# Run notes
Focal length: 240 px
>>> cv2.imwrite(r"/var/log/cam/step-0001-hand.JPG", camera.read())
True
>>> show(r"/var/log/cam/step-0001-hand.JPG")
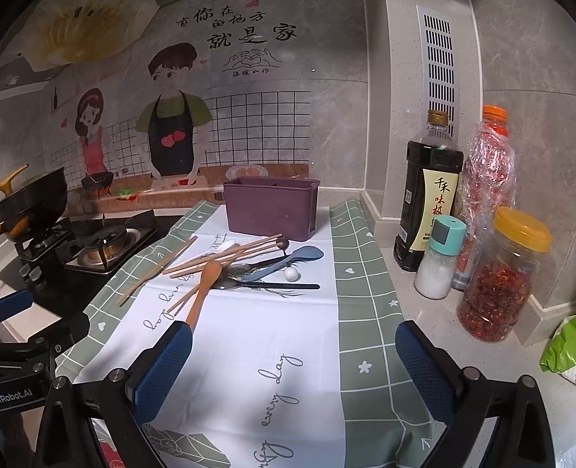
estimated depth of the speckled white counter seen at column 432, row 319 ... 0.271 meters.
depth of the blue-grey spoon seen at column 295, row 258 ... 0.419 meters.
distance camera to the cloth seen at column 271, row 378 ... 0.211 meters.
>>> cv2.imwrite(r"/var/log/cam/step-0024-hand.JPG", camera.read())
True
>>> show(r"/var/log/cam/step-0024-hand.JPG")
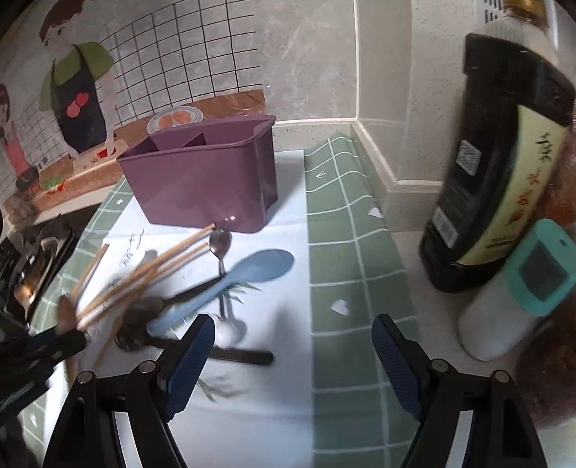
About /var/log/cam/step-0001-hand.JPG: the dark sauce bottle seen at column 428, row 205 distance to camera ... 0.318 meters.
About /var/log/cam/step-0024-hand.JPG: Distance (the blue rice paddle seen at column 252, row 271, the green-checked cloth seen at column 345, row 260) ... 0.089 meters.
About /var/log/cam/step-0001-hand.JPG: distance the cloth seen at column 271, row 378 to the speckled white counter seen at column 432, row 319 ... 0.224 meters.
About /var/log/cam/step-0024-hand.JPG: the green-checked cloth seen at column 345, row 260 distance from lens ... 0.222 meters.
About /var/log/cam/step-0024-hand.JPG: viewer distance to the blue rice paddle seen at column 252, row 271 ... 0.228 meters.
